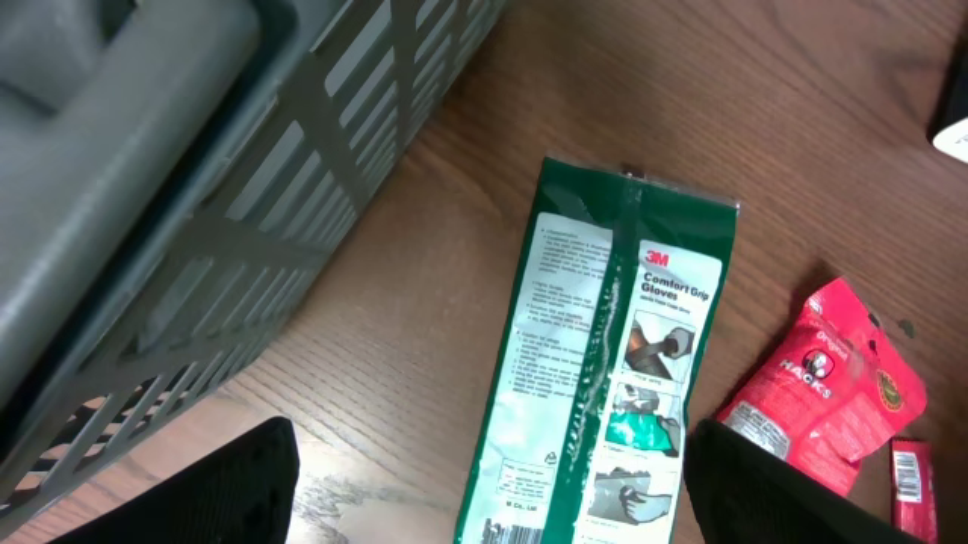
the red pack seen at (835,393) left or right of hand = Right
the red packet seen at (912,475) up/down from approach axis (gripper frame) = Down by 20.6 centimetres
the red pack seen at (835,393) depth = 30.6 centimetres
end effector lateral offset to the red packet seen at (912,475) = Right by 30.0 centimetres
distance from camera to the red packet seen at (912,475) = 34.2 centimetres
